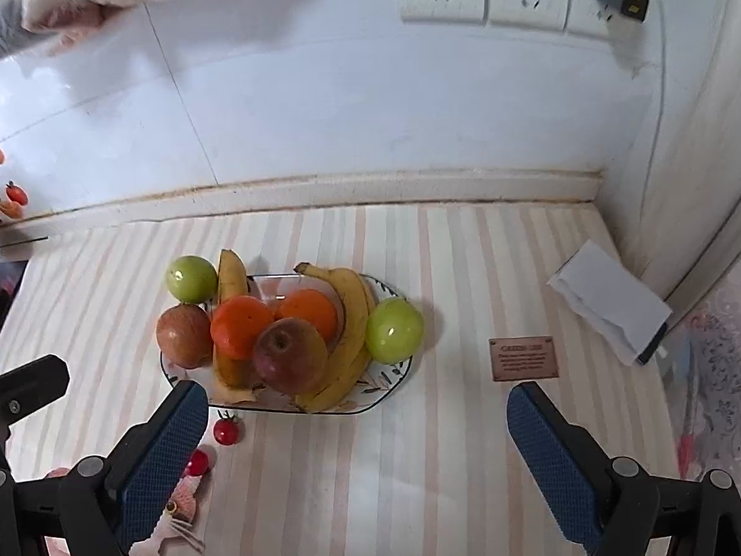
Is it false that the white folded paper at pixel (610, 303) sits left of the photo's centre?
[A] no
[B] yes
B
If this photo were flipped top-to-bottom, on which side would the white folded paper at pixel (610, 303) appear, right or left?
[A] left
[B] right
B
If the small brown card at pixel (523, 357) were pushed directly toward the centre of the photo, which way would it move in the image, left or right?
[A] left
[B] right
A
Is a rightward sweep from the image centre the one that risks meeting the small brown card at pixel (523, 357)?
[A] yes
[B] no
A
